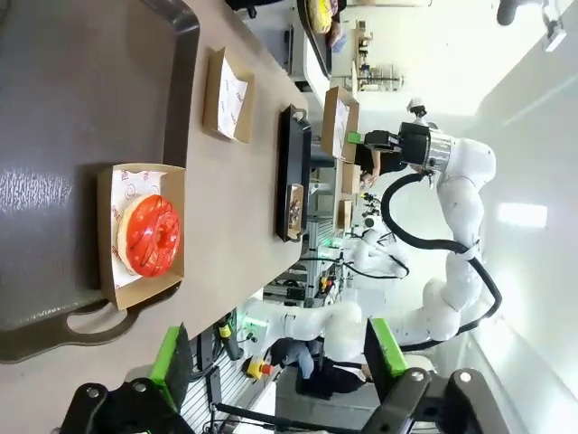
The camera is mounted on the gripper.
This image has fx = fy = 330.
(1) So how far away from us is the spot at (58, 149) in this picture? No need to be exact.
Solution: 24 cm
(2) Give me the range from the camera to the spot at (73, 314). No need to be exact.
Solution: 26 cm
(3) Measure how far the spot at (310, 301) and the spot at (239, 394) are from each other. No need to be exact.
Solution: 160 cm
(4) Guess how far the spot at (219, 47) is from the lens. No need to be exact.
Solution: 50 cm
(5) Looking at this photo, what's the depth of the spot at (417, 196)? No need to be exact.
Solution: 463 cm
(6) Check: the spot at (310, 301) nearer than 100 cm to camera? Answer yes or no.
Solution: no
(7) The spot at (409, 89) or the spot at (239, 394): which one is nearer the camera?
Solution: the spot at (239, 394)
